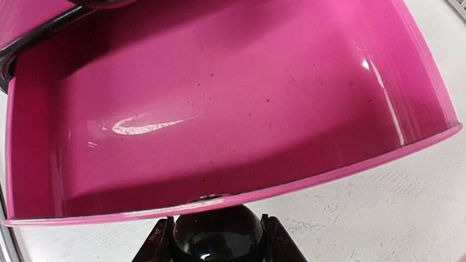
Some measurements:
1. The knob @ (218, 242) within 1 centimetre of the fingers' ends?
no
